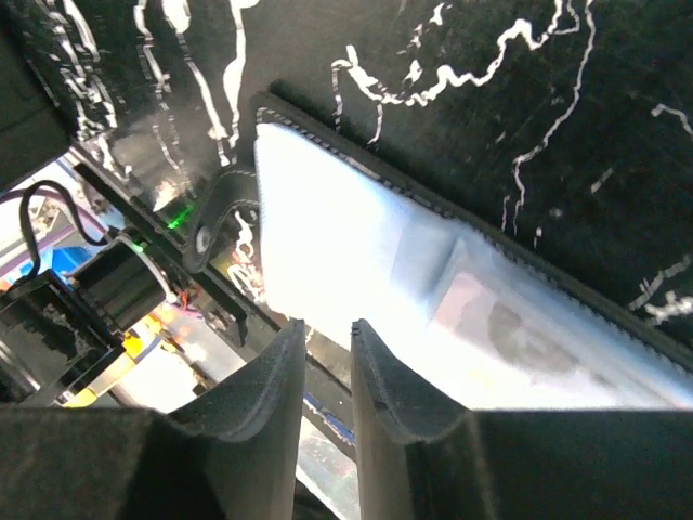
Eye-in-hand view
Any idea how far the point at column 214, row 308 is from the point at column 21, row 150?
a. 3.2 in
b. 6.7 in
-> b. 6.7 in
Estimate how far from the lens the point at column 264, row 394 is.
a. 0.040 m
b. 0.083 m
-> b. 0.083 m
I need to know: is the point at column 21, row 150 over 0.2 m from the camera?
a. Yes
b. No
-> a. Yes
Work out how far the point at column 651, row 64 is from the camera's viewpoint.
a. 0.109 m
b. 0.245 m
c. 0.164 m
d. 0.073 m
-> d. 0.073 m
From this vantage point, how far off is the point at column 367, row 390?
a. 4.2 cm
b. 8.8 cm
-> b. 8.8 cm
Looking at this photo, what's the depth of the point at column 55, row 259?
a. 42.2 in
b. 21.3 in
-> b. 21.3 in
